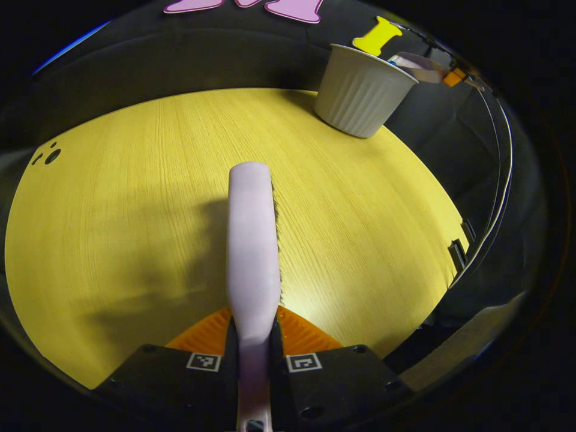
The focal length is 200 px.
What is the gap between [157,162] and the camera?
20.1 centimetres

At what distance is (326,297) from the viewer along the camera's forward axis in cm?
18.9

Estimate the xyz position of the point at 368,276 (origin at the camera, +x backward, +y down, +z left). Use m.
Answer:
(-0.218, 0.084, -0.104)

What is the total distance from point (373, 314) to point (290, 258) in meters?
0.141

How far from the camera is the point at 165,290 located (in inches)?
5.60

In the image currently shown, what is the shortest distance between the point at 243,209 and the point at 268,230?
24mm

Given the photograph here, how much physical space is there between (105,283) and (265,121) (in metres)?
0.361

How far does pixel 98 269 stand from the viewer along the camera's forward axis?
119 millimetres

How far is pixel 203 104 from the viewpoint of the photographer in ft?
0.954

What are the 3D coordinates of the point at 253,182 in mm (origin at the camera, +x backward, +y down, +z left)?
(-141, -29, 25)

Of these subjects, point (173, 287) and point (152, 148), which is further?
point (152, 148)

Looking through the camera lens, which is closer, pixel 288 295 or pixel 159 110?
pixel 288 295

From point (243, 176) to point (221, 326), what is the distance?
125 mm

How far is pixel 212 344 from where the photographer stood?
78mm

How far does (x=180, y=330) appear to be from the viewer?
12.8 cm

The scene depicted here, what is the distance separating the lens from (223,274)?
168mm
